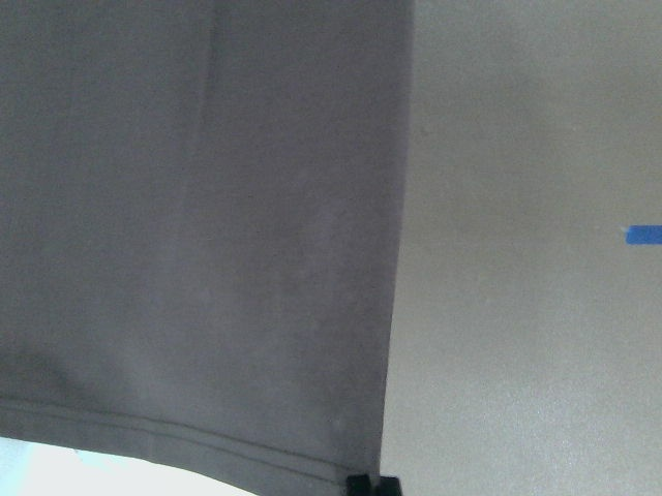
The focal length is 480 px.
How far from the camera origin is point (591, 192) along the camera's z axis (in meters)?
0.256

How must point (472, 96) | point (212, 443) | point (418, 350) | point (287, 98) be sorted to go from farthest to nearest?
1. point (418, 350)
2. point (472, 96)
3. point (287, 98)
4. point (212, 443)

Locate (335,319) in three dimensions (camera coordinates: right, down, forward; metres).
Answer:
(0.001, 0.031, 0.201)

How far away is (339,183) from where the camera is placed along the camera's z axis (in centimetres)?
22.0

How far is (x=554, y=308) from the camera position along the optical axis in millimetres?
266

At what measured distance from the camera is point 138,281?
228 mm

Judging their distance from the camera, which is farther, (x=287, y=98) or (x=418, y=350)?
(x=418, y=350)

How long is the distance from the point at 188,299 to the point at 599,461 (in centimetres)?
24.4

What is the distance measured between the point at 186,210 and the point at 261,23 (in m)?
0.109

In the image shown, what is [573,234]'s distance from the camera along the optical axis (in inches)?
10.25

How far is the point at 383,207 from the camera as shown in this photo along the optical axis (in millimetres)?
213

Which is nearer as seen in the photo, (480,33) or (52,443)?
(52,443)

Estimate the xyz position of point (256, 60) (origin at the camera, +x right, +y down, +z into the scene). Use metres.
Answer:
(-0.040, -0.097, 0.250)

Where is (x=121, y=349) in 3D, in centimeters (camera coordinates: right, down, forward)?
(-9.7, 4.8, 22.0)

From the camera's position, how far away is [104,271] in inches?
9.18

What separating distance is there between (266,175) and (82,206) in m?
0.101

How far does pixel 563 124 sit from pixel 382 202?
0.118 metres

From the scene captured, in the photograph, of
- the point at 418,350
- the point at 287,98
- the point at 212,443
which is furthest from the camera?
the point at 418,350

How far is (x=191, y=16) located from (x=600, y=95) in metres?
0.225

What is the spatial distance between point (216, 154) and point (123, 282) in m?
0.077

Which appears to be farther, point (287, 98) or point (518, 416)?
point (518, 416)

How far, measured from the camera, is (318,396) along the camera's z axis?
0.191 metres

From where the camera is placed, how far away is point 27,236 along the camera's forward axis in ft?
0.813
